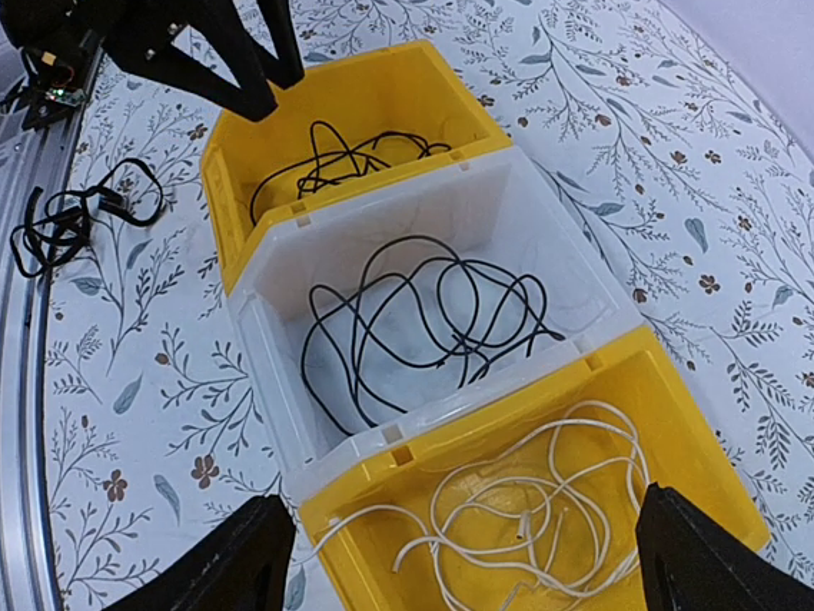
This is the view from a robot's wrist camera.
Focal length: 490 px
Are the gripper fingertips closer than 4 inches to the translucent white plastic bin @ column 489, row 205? No.
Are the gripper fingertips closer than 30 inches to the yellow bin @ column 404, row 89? Yes.
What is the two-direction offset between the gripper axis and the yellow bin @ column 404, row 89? Left by 1.4 inches, up by 2.6 inches.
